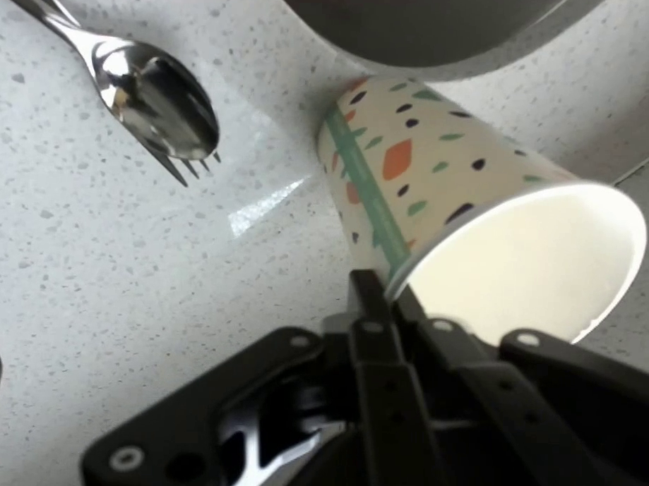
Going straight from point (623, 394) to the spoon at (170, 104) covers 15.5 cm.
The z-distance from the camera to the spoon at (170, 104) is 17.8 cm.
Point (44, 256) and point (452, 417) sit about 19.6 cm from each other.
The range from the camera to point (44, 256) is 22.5 cm.
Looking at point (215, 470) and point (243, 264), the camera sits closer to point (215, 470).
